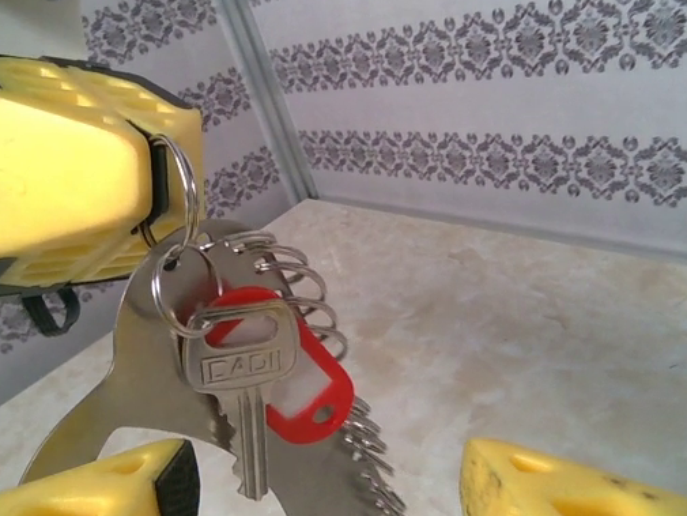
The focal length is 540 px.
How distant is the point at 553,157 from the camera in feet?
1.904

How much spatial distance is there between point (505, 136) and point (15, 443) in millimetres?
647

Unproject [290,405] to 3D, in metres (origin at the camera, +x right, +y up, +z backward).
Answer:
(-0.012, -0.032, -0.115)

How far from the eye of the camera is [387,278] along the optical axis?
62.9 cm

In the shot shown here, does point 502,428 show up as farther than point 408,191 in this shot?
No

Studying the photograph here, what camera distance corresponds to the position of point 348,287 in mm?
638

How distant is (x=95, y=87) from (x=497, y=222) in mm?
608

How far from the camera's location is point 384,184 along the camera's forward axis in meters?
0.805

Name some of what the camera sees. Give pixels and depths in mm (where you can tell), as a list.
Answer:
- key [241,380]: 108 mm
- keyring [114,387]

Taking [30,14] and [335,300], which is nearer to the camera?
[30,14]

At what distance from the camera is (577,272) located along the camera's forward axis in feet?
1.746

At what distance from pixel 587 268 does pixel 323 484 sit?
476 mm

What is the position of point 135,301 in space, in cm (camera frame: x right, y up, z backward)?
(-3.9, -0.8, -9.9)

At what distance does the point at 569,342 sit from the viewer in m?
0.460

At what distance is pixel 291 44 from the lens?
78.2 cm

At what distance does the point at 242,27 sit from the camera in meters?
0.810

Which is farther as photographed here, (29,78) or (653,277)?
(653,277)

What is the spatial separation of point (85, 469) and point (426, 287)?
528mm
